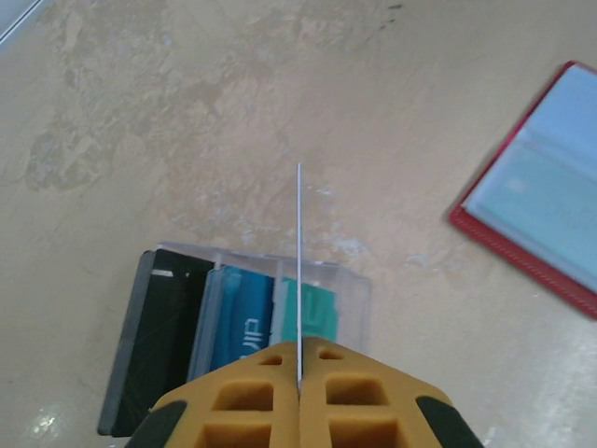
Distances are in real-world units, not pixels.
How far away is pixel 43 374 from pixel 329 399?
263 mm

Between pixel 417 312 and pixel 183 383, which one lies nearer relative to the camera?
pixel 183 383

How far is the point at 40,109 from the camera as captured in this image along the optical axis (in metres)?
0.330

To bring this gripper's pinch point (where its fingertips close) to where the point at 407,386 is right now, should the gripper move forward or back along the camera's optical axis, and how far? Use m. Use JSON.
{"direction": "back", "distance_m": 0.028}

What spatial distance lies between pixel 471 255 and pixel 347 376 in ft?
0.640

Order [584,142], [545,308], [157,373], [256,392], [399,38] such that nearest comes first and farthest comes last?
[256,392] < [157,373] < [545,308] < [584,142] < [399,38]

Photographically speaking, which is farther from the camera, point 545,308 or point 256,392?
point 545,308

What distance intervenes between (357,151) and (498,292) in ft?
0.439

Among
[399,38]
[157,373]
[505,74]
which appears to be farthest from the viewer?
[399,38]

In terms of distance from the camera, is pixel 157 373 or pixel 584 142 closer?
pixel 157 373

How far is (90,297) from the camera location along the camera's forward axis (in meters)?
0.263

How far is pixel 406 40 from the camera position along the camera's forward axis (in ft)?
0.980

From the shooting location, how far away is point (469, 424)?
0.205 m

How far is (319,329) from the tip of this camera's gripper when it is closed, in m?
0.117

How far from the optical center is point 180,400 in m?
0.063

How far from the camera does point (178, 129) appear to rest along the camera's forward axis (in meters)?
0.301

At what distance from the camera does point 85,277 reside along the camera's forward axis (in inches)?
10.56

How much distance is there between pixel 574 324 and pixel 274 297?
17.9 cm

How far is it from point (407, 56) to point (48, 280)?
33.1 cm

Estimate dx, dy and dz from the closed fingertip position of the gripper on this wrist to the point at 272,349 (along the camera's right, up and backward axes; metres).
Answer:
(-0.006, 0.005, 0.010)

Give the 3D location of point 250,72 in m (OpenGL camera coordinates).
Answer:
(-0.038, 0.128, -0.310)

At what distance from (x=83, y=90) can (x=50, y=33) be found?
3.62 inches

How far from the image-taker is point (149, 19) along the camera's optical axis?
0.349 metres

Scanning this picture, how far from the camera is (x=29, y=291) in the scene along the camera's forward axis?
27.1 centimetres

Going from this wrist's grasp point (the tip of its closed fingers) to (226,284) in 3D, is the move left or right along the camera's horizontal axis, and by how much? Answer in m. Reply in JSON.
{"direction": "left", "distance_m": 0.036}

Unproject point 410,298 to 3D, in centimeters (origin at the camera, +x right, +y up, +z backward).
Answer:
(7.4, -4.9, -23.2)

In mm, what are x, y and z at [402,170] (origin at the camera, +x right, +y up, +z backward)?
(78, 37, -262)
